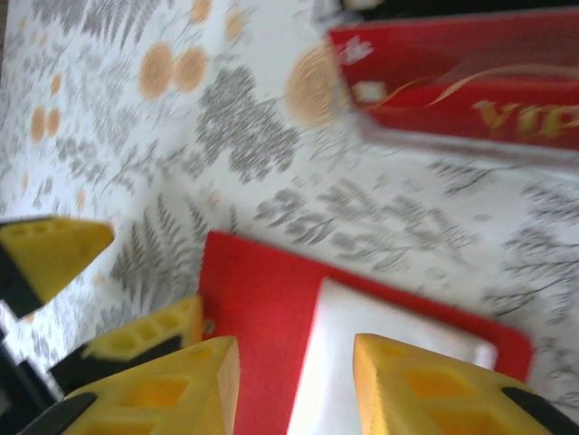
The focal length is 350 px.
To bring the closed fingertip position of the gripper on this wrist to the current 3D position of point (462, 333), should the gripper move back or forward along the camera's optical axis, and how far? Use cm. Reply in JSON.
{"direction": "forward", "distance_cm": 3.7}

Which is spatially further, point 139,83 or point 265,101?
point 139,83

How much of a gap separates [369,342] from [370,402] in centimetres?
1.3

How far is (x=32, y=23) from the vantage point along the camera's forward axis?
40.1cm

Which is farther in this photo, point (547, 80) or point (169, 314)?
point (169, 314)

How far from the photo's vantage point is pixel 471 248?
13.4cm

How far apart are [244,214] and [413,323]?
0.107m

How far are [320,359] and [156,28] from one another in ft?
0.832

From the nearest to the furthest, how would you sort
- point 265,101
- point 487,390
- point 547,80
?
1. point 487,390
2. point 547,80
3. point 265,101

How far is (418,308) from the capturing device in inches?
5.61

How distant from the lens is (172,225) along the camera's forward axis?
239 millimetres

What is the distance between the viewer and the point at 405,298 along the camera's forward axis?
0.479 feet

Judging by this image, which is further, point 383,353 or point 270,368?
point 270,368

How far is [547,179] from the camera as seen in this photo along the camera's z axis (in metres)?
0.121

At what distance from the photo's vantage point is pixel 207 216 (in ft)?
0.720

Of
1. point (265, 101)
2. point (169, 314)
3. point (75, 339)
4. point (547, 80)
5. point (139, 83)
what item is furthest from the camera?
point (75, 339)

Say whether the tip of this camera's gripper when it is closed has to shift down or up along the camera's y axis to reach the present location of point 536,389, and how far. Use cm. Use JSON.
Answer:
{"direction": "down", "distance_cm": 2.4}

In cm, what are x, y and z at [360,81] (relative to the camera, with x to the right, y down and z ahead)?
(2.5, -4.9, 12.8)

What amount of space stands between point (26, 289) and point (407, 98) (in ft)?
0.793

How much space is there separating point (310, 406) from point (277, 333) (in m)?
0.038

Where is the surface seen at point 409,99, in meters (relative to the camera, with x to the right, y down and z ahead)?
(0.041, -0.041, 0.124)

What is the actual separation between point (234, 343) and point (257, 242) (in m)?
0.104

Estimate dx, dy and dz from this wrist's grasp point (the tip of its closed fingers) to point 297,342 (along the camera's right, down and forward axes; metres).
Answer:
(0.001, 0.026, 0.080)

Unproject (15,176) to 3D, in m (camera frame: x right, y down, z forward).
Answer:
(-0.330, -0.049, 0.417)

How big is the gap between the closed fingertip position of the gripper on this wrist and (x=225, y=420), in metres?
0.024

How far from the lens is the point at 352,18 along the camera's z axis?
0.111 meters

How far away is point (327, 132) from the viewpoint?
0.172m
